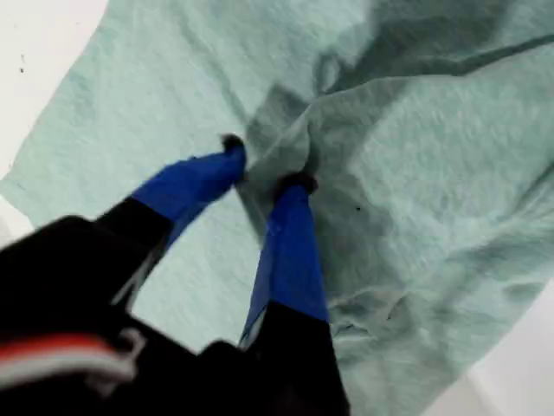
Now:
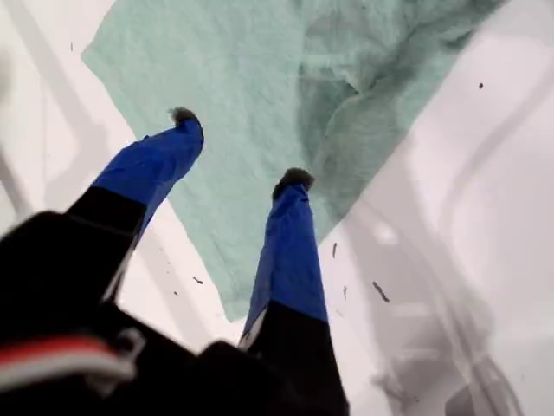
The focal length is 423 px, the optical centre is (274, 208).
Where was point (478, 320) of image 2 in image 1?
out of view
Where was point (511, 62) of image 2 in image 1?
[534, 322]
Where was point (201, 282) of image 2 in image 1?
out of view
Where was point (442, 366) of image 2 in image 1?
out of view
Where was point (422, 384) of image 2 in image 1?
out of view
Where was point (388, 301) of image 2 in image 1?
out of view
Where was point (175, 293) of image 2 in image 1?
out of view
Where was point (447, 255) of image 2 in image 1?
out of view
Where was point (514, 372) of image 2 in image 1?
out of view
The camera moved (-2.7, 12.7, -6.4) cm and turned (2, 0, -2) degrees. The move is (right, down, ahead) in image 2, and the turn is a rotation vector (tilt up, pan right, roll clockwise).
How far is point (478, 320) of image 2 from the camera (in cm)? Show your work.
In image 1: out of view, so can't triangulate
Depth by eye ≈ 26.8 cm
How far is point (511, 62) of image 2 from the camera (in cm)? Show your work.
In image 1: (534, 322)
Lens distortion: small
With the camera's turn undone = (534, 322) rotated by (-2, 0, 2) degrees = (532, 347)
Parallax in y = 347 − 62 = 285 px
Pixels from centre = 347 − 208 = 139 px
Depth = (focal length × move down − pixels from centre × move ahead) / parallax = (423 × 12.7 − 139 × (-6.4)) / 285 = (5372.1 − (-889.6)) / 285 = 6261.7 / 285 = 22.0 cm
